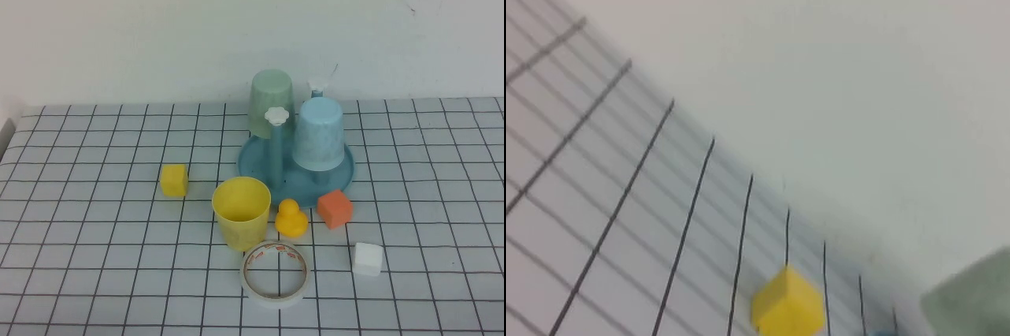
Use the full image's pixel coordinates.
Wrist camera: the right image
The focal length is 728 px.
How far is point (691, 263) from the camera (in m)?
0.466
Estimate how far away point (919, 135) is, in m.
0.665
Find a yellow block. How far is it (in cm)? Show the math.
Pixel: (787, 309)
Edge pixels: (761, 335), (815, 287)
Size in pixels = √((815 - 761)² + (335 - 287)²) = 72 px
Actual size ≈ 4.8 cm
Depth = focal length · actual size / size in pixels = 728 · 4.8 / 72 = 48.5 cm
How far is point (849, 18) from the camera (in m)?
0.620
